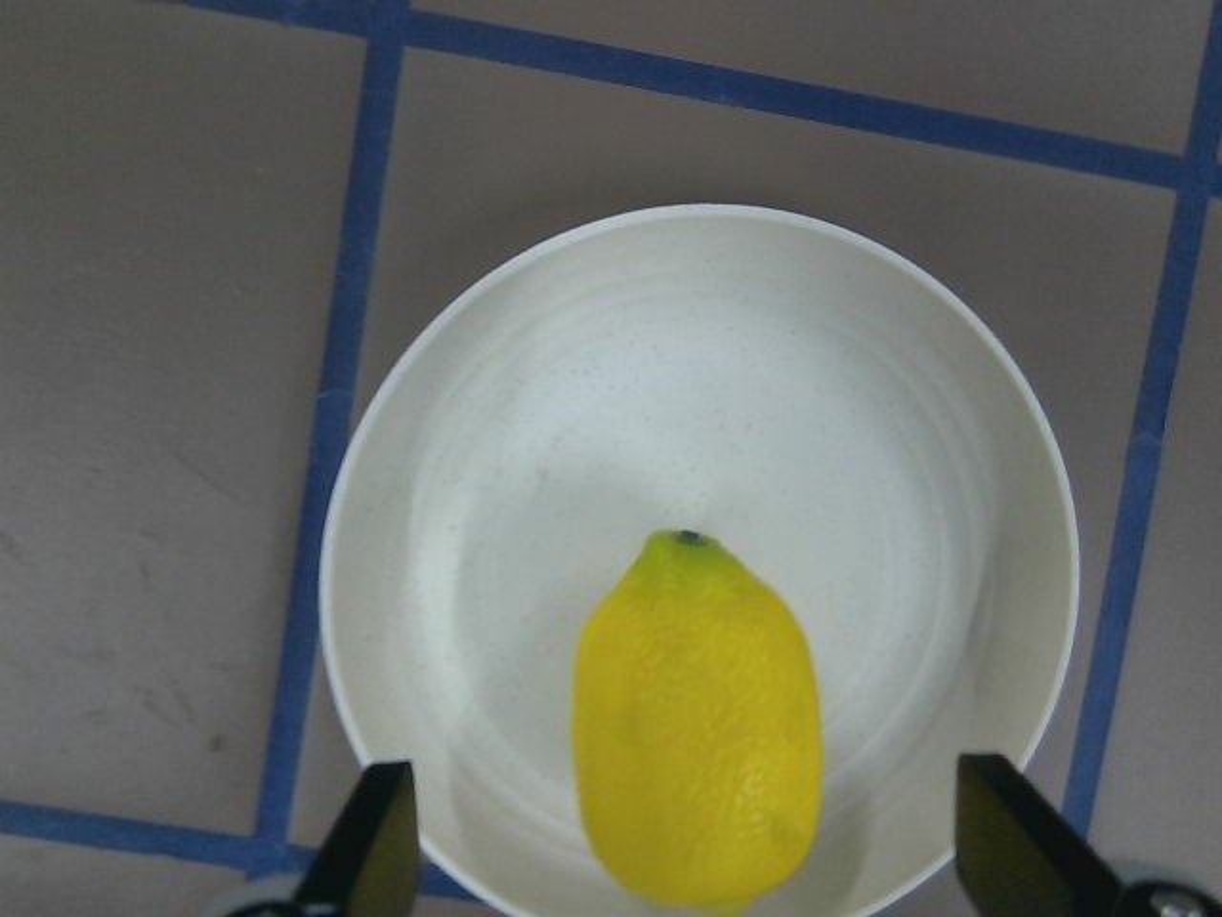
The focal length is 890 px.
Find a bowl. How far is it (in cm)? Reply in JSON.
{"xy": [749, 377], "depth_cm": 24.9}
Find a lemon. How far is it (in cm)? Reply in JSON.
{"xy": [697, 746], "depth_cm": 19.2}
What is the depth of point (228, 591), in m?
0.251
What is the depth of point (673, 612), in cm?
20.2
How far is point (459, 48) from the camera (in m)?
0.242
